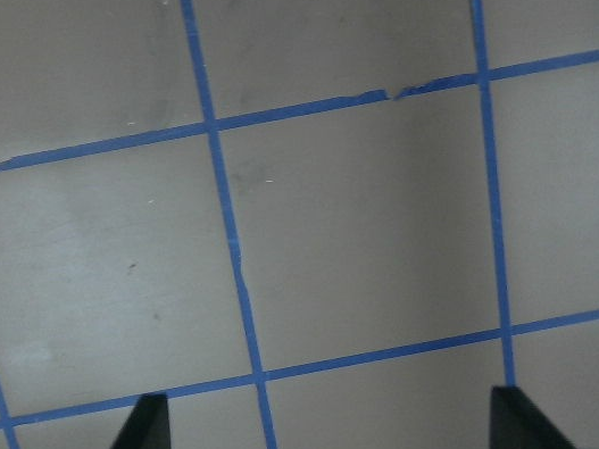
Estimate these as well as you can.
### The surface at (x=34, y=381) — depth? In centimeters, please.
The camera is 49.3 centimeters from the surface at (x=34, y=381).

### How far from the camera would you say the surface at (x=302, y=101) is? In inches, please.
Depth: 17.8 inches.

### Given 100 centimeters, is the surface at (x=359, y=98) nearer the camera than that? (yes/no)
Yes.

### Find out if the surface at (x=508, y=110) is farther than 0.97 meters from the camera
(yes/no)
No.

